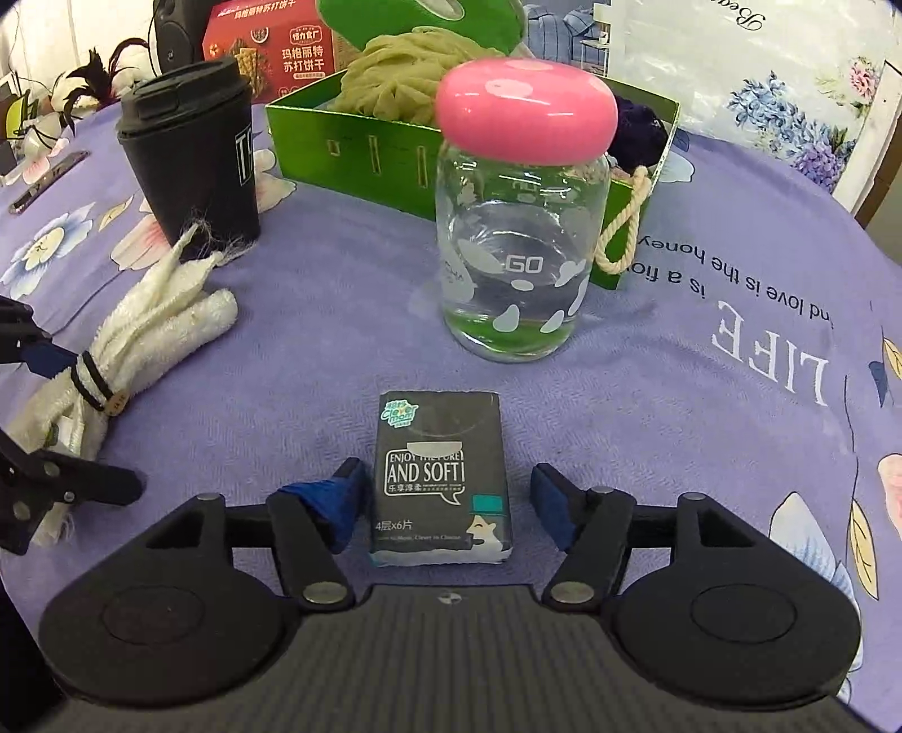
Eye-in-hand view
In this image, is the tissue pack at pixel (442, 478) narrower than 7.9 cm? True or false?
true

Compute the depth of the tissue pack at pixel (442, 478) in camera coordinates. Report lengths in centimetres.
13.4 cm

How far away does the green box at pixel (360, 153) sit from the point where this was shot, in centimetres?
24.6 cm

